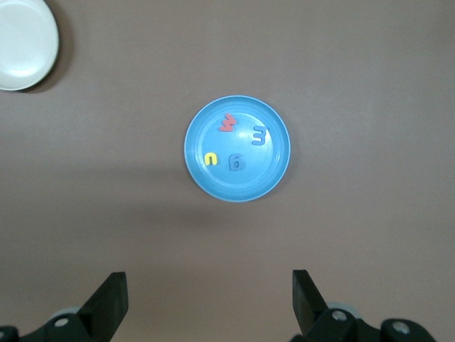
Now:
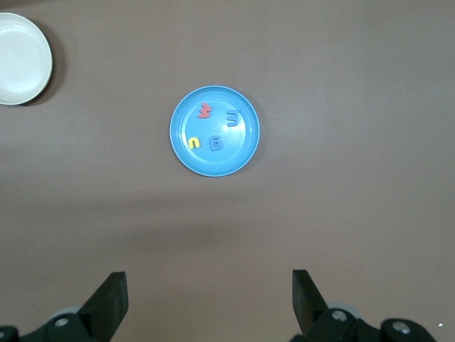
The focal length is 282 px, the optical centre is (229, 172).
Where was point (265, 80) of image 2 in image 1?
[303, 95]
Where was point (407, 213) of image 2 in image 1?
[449, 270]
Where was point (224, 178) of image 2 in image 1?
[240, 203]
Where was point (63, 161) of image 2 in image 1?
[60, 160]
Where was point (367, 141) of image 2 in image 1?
[414, 181]
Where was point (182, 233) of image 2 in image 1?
[185, 258]
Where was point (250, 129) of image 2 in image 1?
[278, 151]
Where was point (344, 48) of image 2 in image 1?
[403, 68]
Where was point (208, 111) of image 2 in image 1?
[231, 124]
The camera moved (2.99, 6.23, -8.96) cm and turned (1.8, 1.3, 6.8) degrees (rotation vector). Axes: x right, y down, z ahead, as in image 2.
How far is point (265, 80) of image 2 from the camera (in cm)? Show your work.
In image 1: (303, 95)
Lens distortion: small
With the camera's turn undone = (303, 95) rotated by (-1.8, -1.3, -6.8) degrees = (287, 97)
Parallax in x = 287 - 265 = 22 px
Pixels from centre = 287 - 229 = 58 px
Depth = (focal length · move right - pixels from centre · move ahead) / parallax = (282 · 2.99 - 58 · (-8.96)) / 22 = (843.18 - (-519.68)) / 22 = 1362.86 / 22 = 61.9 cm
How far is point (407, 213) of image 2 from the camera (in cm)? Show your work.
In image 1: (449, 270)
Lens distortion: small
With the camera's turn undone = (449, 270) rotated by (-1.8, -1.3, -6.8) degrees = (451, 252)
Parallax in x = 451 - 407 = 44 px
Pixels from centre = 451 - 229 = 222 px
Depth = (focal length · move right - pixels from centre · move ahead) / parallax = (282 · 2.99 - 222 · (-8.96)) / 44 = (843.18 - (-1989.12)) / 44 = 2832.3 / 44 = 64.4 cm
